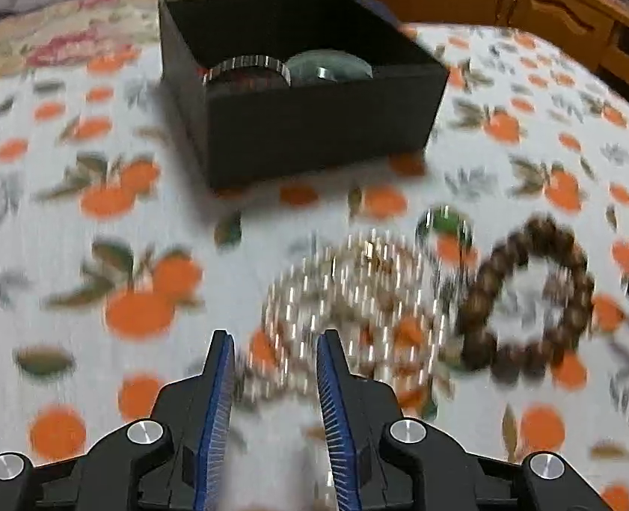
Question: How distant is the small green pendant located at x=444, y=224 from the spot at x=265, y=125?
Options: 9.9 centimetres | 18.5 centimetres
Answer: 9.9 centimetres

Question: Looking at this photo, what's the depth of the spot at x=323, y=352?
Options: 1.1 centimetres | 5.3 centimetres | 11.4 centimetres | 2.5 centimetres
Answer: 11.4 centimetres

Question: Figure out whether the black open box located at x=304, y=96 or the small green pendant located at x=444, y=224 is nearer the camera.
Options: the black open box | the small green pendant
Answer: the black open box

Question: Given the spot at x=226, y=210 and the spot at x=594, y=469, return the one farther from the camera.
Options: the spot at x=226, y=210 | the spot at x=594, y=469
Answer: the spot at x=226, y=210

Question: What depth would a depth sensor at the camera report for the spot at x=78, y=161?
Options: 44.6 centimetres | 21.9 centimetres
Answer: 21.9 centimetres

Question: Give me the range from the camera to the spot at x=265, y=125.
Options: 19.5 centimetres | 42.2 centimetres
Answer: 19.5 centimetres

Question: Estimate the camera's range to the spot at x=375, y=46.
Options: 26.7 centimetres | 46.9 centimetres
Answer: 26.7 centimetres

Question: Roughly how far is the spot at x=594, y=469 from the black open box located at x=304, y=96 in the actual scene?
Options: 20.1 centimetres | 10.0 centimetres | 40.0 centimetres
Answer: 20.1 centimetres

